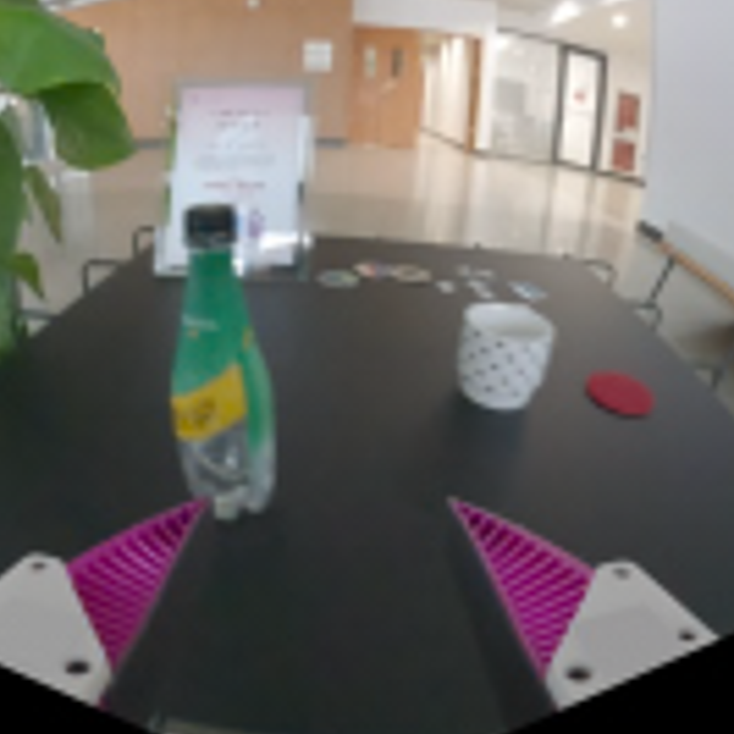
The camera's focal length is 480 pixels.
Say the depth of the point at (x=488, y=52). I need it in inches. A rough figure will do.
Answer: Maybe 248 in.
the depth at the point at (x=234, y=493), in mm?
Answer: Depth: 306 mm.
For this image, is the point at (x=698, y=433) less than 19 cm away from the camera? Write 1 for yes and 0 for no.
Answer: 0
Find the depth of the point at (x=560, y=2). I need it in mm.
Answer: That's 5259 mm.
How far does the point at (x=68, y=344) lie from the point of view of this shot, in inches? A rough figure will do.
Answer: That's 19 in.
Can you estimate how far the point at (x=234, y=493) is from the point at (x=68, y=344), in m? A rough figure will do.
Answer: Around 0.34 m.
